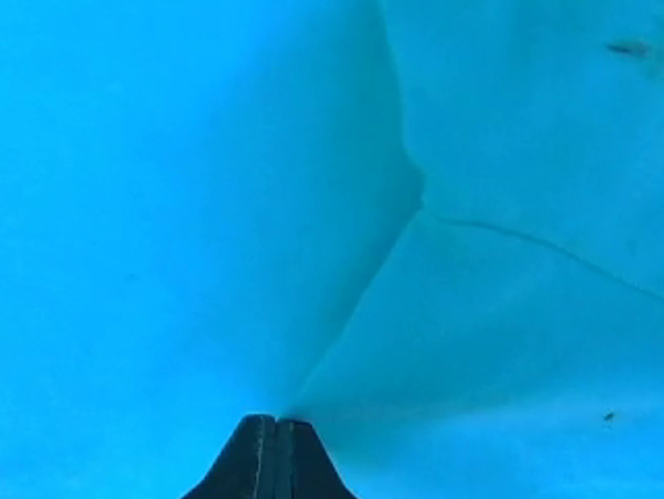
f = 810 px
Kindly provide the distance between pixel (549, 98) and pixel (104, 23). Measure in centimetres. Answer in JSON. Answer: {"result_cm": 8.9}
Could you work out the distance between pixel (131, 415) and pixel (429, 363) in centimetres? Answer in JSON. Answer: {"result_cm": 7.3}
Can you tell how far pixel (131, 415) is from the camera in centimetres? Answer in JSON. Answer: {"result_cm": 19.3}
